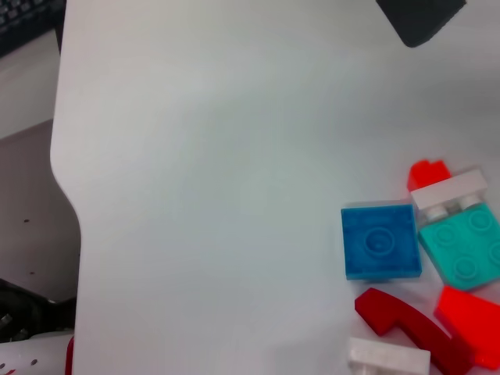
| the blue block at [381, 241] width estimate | 32mm |
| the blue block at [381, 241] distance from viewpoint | 212mm |
